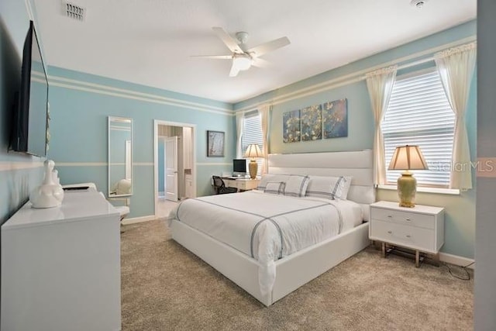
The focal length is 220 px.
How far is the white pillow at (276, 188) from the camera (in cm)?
368.4
